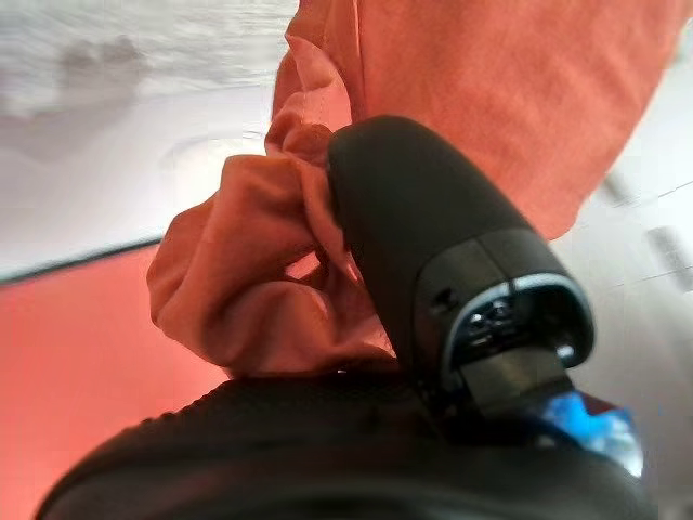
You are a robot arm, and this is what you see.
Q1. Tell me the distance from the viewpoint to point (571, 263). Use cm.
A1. Estimated at 110.0 centimetres.

